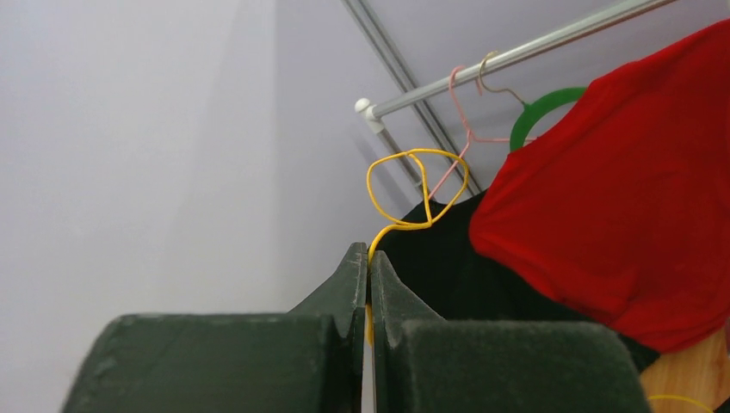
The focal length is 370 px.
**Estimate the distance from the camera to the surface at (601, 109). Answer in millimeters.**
roughly 452 millimeters

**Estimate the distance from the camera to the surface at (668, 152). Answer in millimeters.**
roughly 467 millimeters

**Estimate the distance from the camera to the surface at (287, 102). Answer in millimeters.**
roughly 639 millimeters

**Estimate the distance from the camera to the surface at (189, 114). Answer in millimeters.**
roughly 544 millimeters

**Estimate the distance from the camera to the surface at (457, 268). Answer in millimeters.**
roughly 592 millimeters

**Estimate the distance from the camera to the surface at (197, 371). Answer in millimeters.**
roughly 31 millimeters

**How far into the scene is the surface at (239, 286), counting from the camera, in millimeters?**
roughly 571 millimeters

